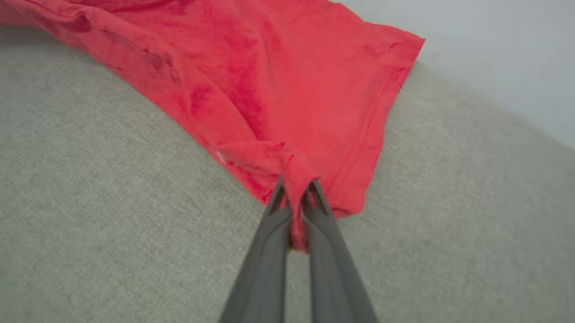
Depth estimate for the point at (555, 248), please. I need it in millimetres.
approx. 181 millimetres
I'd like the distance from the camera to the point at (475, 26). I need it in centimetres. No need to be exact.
approx. 36 centimetres
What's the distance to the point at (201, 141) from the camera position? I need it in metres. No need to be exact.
approx. 0.17 metres
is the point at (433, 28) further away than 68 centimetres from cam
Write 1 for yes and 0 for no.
0
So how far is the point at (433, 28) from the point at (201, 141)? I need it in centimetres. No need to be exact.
approx. 42 centimetres
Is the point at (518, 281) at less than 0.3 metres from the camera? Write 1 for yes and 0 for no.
1
